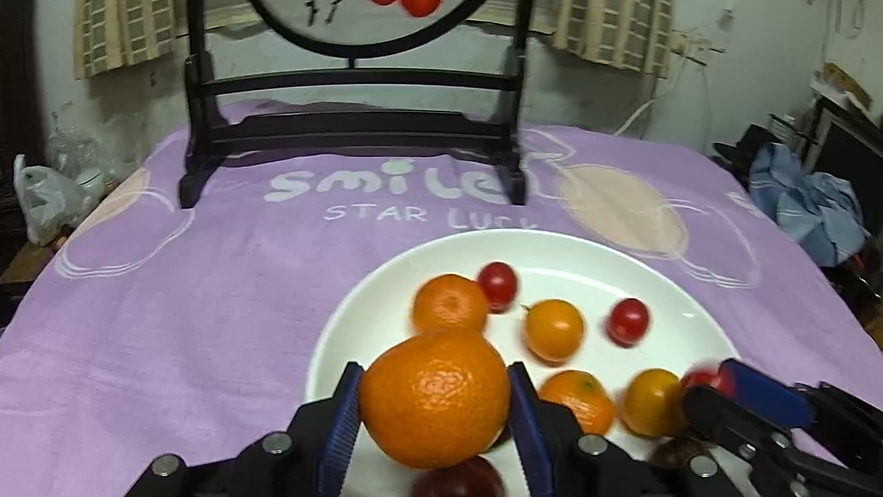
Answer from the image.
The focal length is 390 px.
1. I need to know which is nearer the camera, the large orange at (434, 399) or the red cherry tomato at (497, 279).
large orange
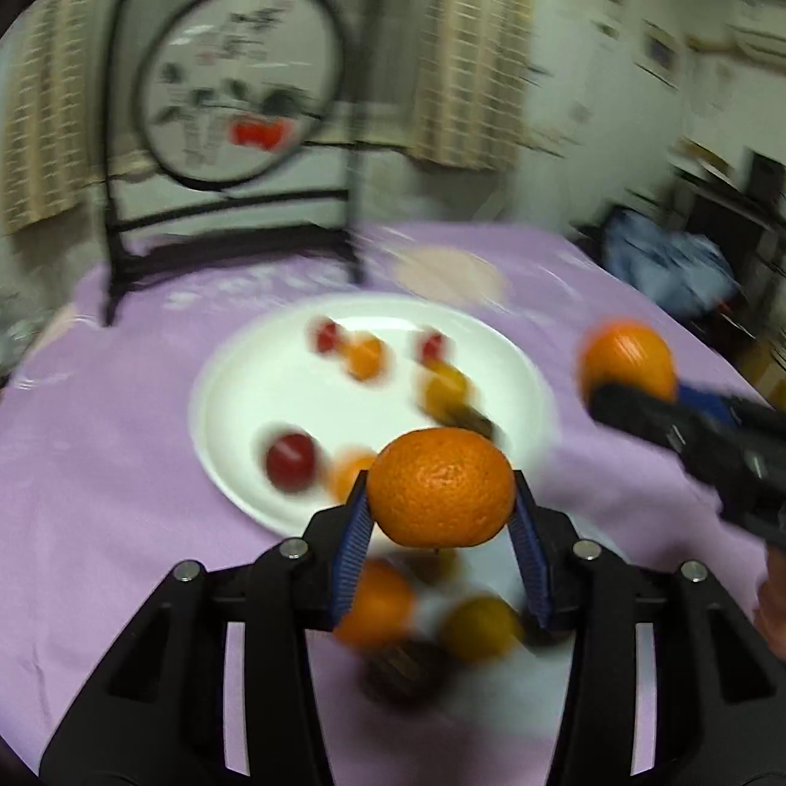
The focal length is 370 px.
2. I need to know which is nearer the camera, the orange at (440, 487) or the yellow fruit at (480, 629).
orange
